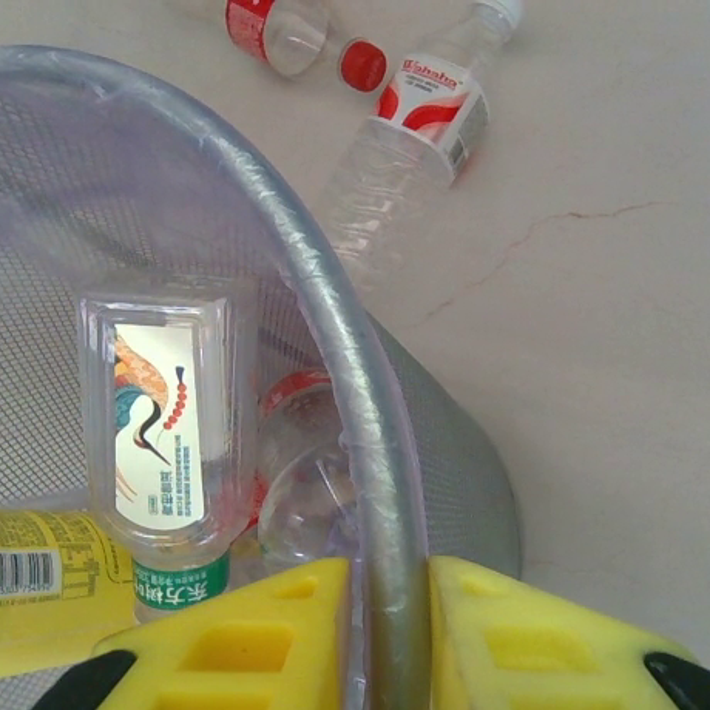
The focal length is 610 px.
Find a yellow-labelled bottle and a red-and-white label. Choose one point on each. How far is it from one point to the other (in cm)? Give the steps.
Yellow-labelled bottle: at (0, 593), depth ~ 21.8 cm
Red-and-white label: at (432, 99), depth ~ 35.7 cm
Offset in the image plane ~ 29.4 cm
Depth offset = 35.7 - 21.8 = 13.9 cm
Distance = sqrt(offset in the image plane**2 + depth offset**2) = sqrt(29.4**2 + 13.9**2) = 32.5 cm
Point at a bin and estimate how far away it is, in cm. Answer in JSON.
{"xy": [48, 169], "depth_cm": 18.0}
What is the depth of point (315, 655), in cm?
6.3
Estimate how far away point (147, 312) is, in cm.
19.9
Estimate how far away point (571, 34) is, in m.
0.402
